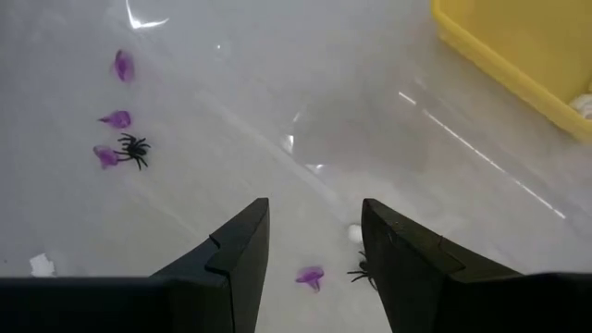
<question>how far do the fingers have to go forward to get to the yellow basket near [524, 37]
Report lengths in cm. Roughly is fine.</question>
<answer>about 11 cm</answer>
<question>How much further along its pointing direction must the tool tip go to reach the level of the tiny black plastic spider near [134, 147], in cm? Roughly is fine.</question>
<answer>about 15 cm</answer>
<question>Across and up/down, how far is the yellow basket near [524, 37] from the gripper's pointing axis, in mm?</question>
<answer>right 135 mm, up 66 mm</answer>
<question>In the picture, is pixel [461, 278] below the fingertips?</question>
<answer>yes</answer>
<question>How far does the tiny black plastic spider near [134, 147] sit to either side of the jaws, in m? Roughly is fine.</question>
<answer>left 0.15 m</answer>
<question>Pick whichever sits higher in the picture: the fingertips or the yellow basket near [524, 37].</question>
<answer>the yellow basket near [524, 37]</answer>
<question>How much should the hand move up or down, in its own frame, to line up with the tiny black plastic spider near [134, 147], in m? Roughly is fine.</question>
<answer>down 0.02 m</answer>
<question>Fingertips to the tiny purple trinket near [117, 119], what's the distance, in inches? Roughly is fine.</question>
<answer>about 9 in</answer>
